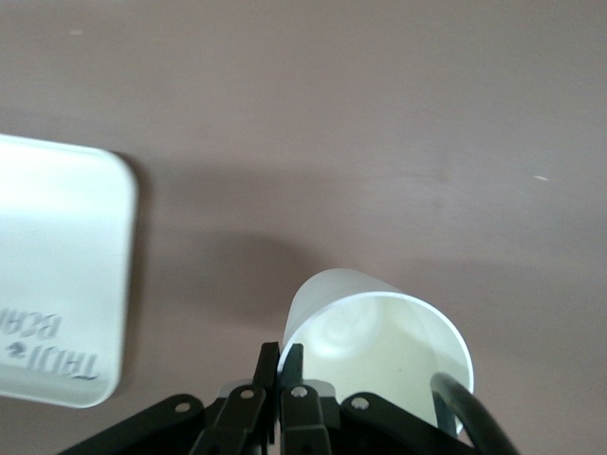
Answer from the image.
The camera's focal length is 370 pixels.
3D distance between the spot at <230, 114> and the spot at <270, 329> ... 180 mm.
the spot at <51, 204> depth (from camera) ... 304 mm.
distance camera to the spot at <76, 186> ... 301 mm.
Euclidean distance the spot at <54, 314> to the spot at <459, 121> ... 373 mm.
